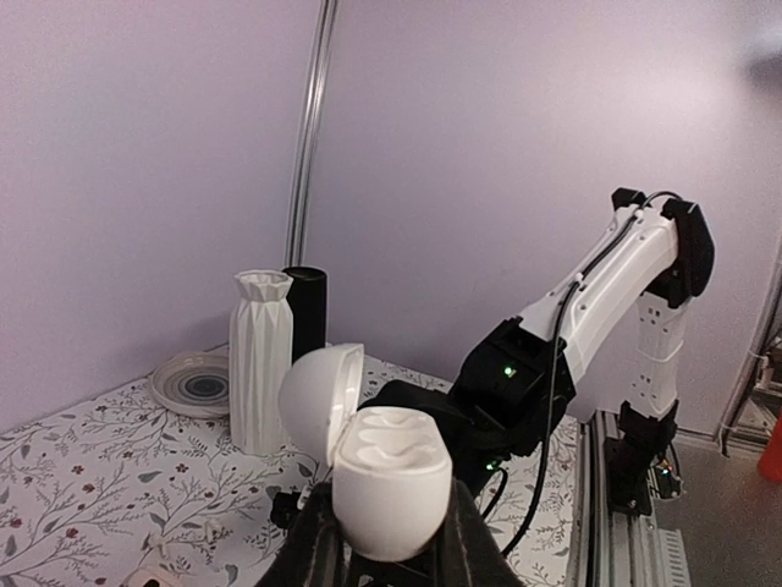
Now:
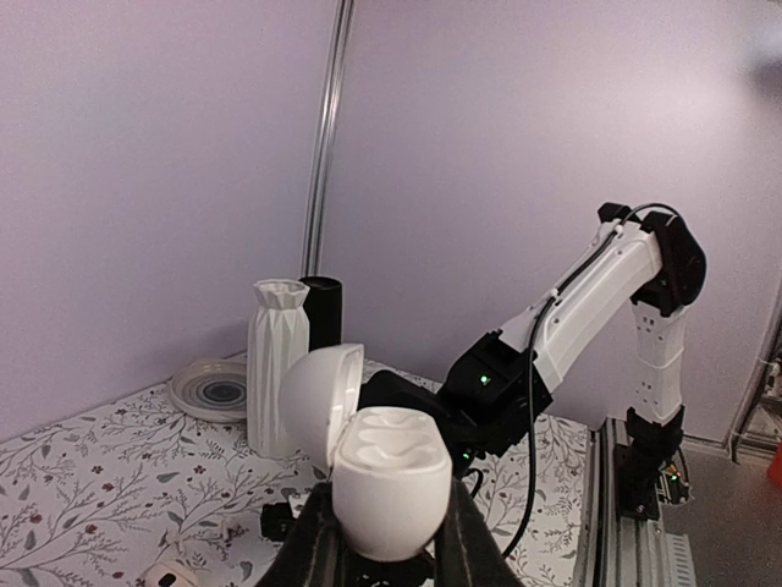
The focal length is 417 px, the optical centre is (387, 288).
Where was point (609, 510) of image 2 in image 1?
[600, 505]
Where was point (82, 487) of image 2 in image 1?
[62, 488]
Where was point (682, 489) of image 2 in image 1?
[673, 483]
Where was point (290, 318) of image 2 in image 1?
[273, 311]
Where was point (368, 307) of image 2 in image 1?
[353, 297]
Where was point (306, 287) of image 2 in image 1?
[289, 279]
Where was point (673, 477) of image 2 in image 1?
[665, 471]
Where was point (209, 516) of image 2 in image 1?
[192, 517]
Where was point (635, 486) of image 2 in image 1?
[627, 480]
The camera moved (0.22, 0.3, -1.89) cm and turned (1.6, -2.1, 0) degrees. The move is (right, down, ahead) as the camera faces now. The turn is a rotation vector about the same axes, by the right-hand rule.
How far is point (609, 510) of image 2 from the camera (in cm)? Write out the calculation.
Same point in image 1: (600, 505)
Lens distortion: too large to triangulate
Depth by eye ≈ 47.0 cm
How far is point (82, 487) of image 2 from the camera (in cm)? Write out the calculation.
Same point in image 1: (62, 488)
Lens distortion: too large to triangulate
Depth by eye ≈ 37.6 cm
